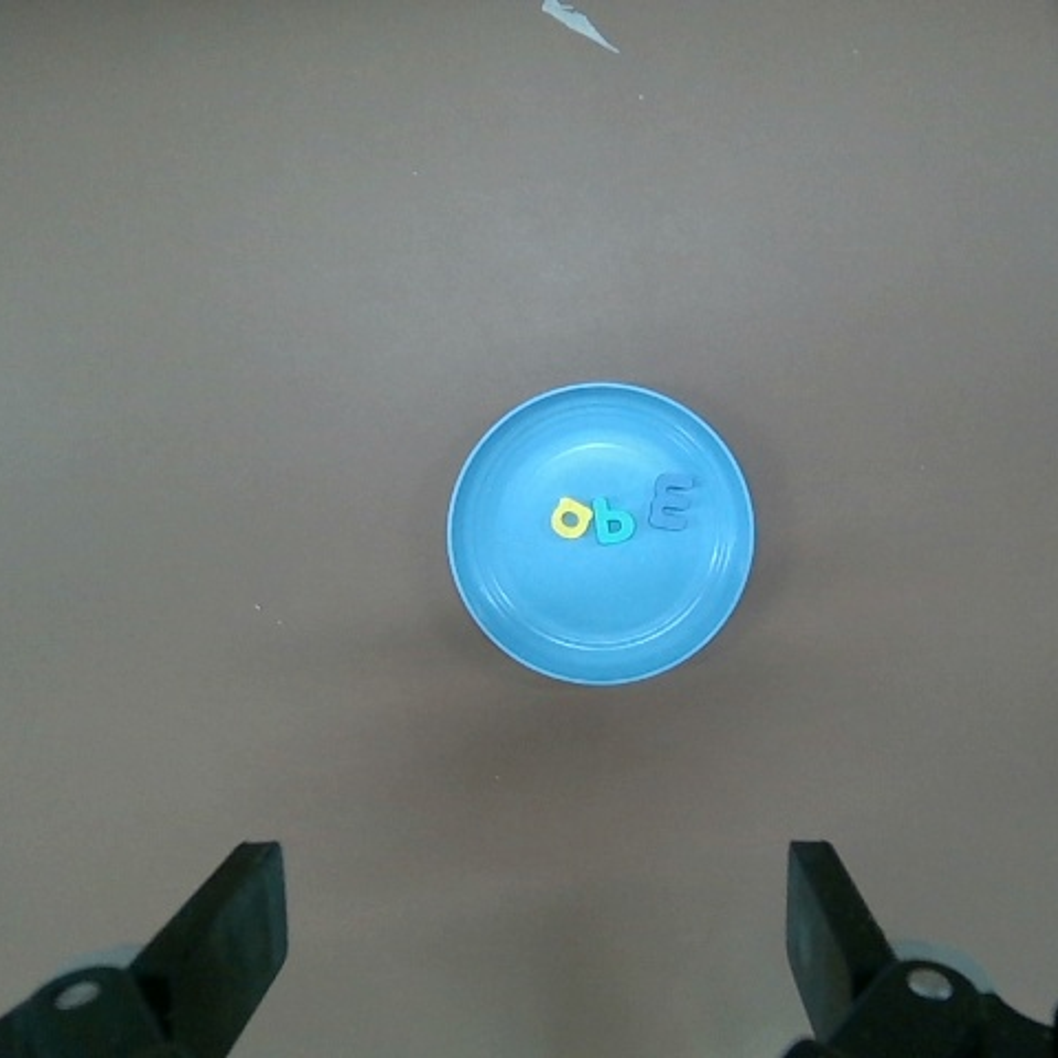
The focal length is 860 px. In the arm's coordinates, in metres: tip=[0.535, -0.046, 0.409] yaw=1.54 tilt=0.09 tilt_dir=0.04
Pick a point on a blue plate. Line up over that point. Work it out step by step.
Blue plate: at (598, 508)
Spot straight below the gripper: (573, 520)
Error right in the picture ≈ 0.017 m
Error up in the picture ≈ 0.008 m
Picture right, in the arm's axes = (cos(yaw), sin(yaw)) = (cos(1.54), sin(1.54)) = (0.031, 1.000)
Picture up, in the arm's axes = (-sin(yaw), cos(yaw)) = (-1.000, 0.031)
Move = error right × picture right + error up × picture up = 0.017 × (0.031, 1.000) + 0.008 × (-1.000, 0.031) = (-0.007, 0.017) m
Goal = tip + move = (0.535, -0.046) + (-0.007, 0.017) = (0.528, -0.029) m
Length of the move = √((-0.007)² + 0.017²) = 0.018 m
Lined up to begin with (within 0.02 m)? 0.018 < 0.02, so yes
